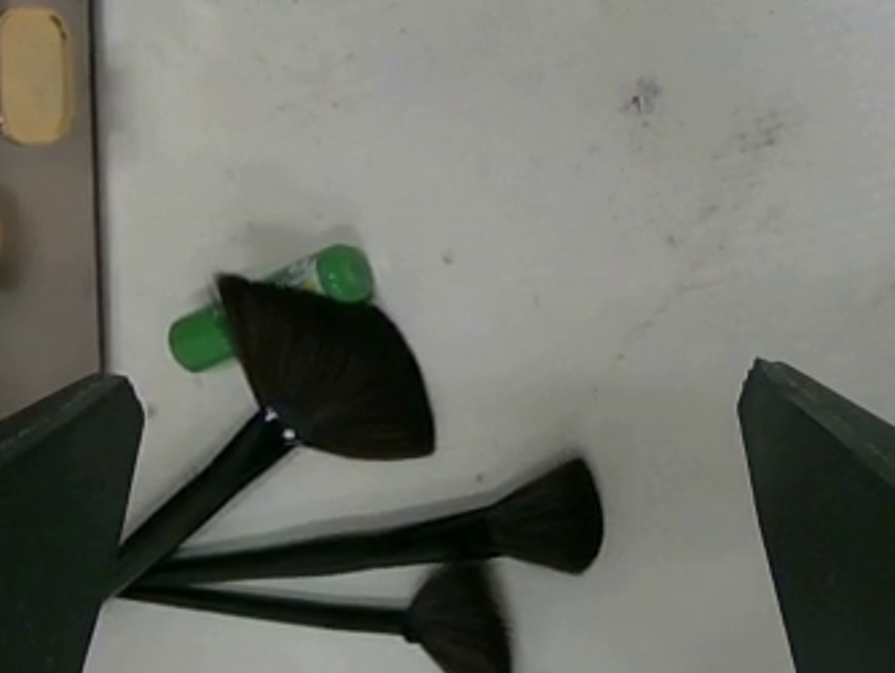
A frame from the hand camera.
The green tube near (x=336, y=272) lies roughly 154 mm from the fingertips.
